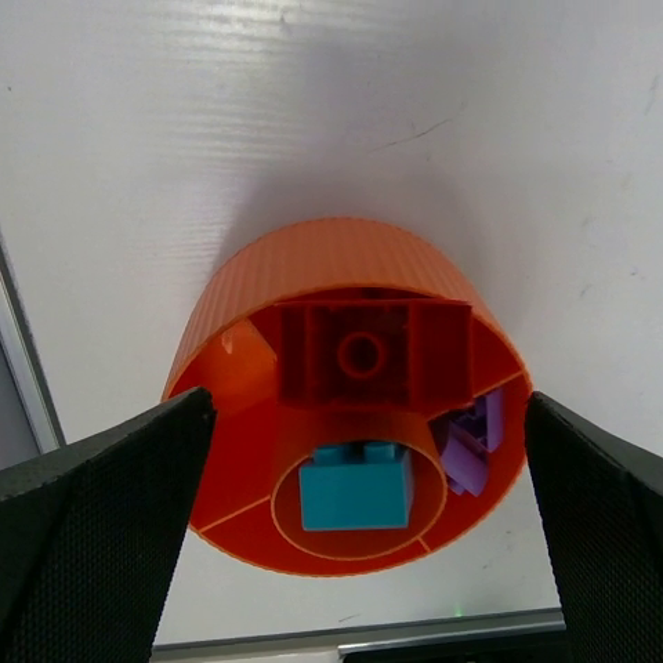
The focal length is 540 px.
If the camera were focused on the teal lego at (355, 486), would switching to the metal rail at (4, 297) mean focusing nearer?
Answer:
no
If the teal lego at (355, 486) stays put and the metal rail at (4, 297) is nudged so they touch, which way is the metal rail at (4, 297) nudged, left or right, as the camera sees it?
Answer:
right
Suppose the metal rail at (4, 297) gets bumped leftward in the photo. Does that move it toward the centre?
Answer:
no
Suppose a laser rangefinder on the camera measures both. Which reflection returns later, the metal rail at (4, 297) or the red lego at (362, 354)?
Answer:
the metal rail
